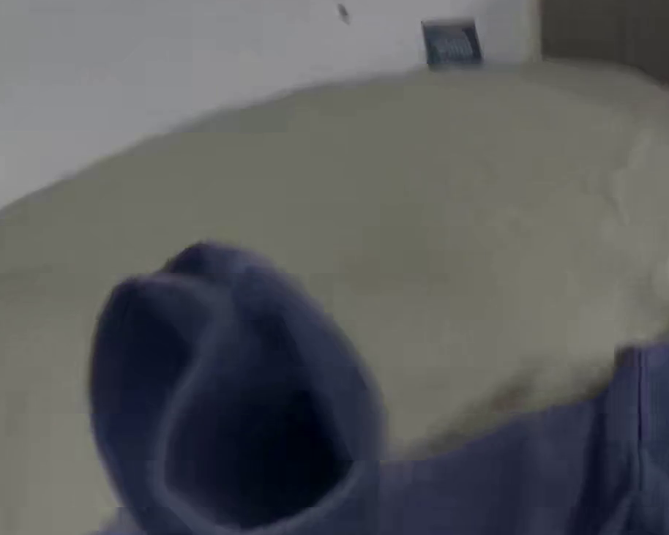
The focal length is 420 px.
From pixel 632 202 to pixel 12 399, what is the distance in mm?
648

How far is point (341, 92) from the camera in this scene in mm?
1084

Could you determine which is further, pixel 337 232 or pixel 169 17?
pixel 169 17

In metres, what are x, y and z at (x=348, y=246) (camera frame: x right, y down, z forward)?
(0.013, -0.020, 0.384)

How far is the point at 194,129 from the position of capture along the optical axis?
3.370 ft

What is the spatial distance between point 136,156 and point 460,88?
793 millimetres

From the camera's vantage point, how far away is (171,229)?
53.0cm

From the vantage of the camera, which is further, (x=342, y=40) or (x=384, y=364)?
(x=342, y=40)

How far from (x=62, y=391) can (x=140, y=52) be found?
920mm

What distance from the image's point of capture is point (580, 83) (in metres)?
0.749

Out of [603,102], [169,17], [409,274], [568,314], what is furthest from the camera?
[169,17]

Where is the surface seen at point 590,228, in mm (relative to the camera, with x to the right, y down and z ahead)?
(228, -46, 335)

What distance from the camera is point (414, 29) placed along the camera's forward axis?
3.506 ft

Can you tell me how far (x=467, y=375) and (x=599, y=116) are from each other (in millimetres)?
567

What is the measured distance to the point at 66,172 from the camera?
95.9 centimetres

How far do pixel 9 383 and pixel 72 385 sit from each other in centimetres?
11.6

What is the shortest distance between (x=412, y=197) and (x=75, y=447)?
1.287ft

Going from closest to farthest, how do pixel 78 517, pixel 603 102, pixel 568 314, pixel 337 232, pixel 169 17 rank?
pixel 78 517
pixel 568 314
pixel 337 232
pixel 603 102
pixel 169 17

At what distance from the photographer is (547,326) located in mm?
258

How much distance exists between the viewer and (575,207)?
0.367 m

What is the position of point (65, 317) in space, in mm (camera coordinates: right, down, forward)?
(-308, 44, 410)

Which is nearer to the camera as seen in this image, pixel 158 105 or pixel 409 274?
pixel 409 274

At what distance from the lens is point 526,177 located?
0.433 m
